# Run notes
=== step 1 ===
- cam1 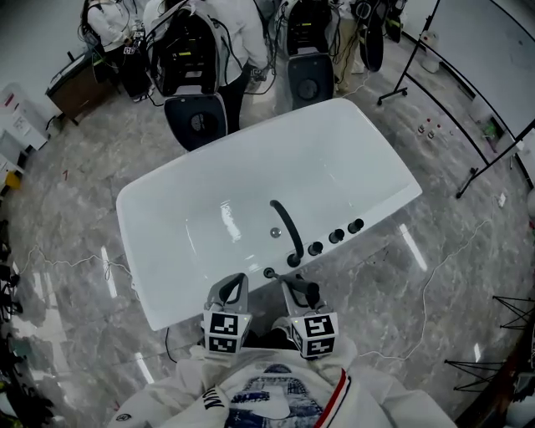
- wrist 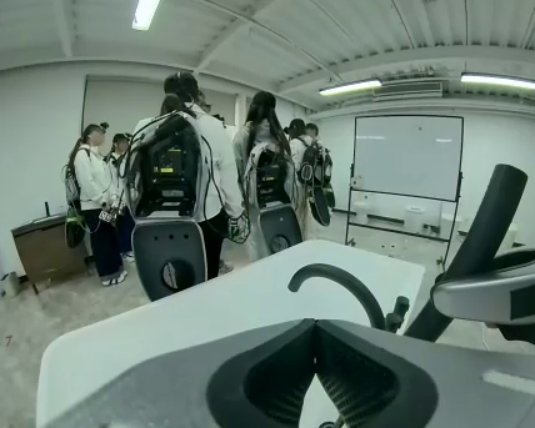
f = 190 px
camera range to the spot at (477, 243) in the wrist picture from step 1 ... 0.08m
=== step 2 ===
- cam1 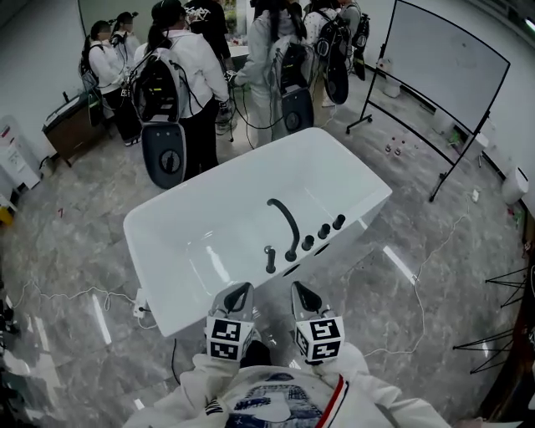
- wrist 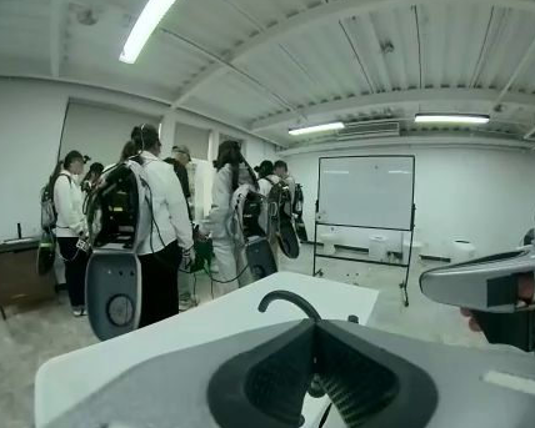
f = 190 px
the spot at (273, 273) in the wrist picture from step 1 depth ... 0.83m
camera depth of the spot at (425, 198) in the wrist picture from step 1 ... 1.49m
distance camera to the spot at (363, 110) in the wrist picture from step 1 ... 3.27m
